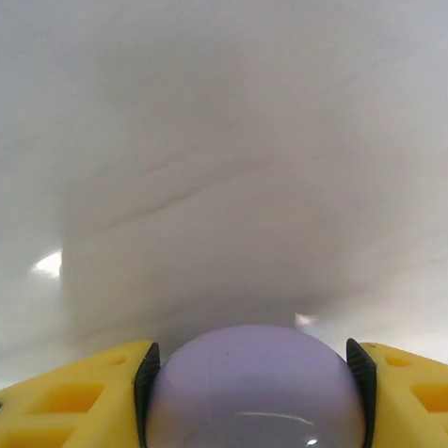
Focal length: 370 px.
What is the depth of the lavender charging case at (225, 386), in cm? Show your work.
Real size ≈ 4.2 cm
Endpoints: (154, 386), (357, 386)
Apparent size = 357 - 154 = 203 px
Distance from the camera = focal length · real size / apparent size = 370 · 4.2 / 203 = 7.7 cm
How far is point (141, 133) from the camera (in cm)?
8.0
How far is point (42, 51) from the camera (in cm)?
7.1
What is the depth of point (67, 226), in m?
0.08
